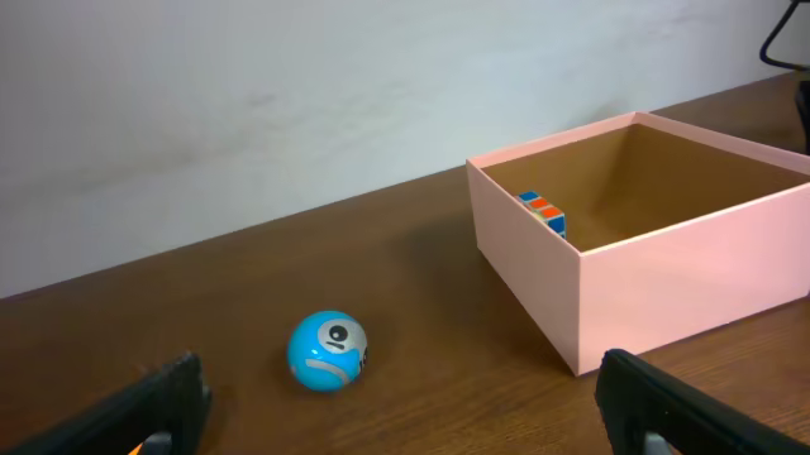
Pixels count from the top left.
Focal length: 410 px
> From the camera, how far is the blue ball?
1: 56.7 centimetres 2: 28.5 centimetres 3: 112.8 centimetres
2: 28.5 centimetres
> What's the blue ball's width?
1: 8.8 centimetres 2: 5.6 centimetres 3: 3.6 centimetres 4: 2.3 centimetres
2: 5.6 centimetres
